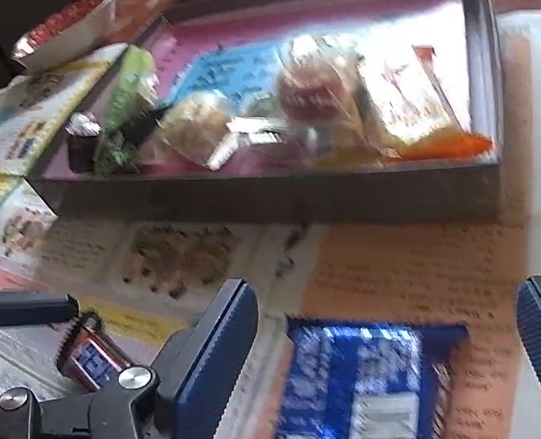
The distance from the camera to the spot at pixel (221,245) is 24.4 centimetres.
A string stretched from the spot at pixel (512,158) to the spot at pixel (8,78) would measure 148.4 centimetres.
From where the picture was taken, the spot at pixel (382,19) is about 31.6 centimetres away.
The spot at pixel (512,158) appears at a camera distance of 20.7 centimetres.
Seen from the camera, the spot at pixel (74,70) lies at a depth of 49.9 centimetres.
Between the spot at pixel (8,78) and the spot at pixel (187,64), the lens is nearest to the spot at pixel (187,64).
